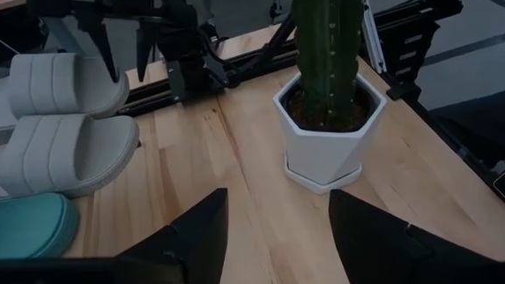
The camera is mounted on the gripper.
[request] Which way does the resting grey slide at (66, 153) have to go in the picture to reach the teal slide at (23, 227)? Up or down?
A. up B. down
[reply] B
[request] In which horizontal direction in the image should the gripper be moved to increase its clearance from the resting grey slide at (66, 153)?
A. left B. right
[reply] B
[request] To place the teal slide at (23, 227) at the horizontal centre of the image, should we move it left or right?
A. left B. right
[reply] B
